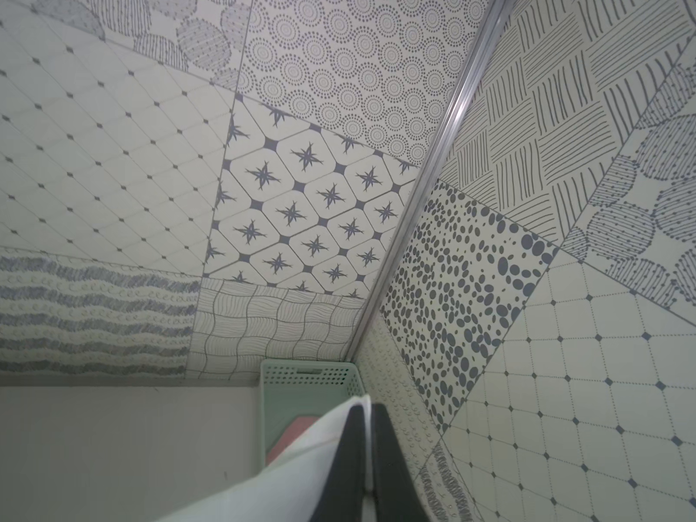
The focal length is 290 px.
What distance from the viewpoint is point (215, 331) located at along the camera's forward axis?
2.238 feet

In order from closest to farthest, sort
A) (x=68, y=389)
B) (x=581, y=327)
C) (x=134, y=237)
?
(x=581, y=327)
(x=134, y=237)
(x=68, y=389)

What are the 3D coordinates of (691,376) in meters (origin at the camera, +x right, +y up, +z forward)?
(0.289, -0.091, 0.230)

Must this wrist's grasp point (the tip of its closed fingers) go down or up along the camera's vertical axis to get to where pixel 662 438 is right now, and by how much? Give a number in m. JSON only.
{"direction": "down", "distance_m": 0.095}

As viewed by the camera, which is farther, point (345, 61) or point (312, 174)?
point (312, 174)

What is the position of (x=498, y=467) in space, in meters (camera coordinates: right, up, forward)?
(0.202, -0.257, 0.383)

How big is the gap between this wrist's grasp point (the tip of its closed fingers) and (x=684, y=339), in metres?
0.320

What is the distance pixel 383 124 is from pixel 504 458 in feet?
1.792

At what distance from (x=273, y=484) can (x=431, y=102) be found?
629mm

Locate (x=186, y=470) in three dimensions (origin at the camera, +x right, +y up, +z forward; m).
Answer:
(-0.298, -0.362, 0.564)

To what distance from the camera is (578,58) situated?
1.188 ft

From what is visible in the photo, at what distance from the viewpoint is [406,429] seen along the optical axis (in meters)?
0.574

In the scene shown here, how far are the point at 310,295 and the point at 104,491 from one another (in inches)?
18.13

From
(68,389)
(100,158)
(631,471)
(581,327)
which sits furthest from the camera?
(68,389)

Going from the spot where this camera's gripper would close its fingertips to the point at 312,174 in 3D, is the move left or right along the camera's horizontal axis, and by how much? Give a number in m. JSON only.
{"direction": "left", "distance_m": 0.075}

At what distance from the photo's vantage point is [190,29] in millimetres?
437

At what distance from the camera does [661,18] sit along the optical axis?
0.284 m

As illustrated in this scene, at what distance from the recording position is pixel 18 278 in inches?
21.01

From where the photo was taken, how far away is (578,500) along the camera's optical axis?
29.3 centimetres

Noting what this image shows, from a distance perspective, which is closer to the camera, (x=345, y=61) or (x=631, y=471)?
(x=631, y=471)

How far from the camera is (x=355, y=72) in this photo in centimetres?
51.5

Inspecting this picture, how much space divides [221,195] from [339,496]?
1.852 feet

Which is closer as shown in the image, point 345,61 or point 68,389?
point 345,61

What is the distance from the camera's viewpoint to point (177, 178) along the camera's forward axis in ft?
1.714

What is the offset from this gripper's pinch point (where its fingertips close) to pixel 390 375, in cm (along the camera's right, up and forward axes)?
(9.2, -19.0, 55.9)

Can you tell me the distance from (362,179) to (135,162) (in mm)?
393

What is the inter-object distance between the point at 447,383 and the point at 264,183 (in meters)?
0.469
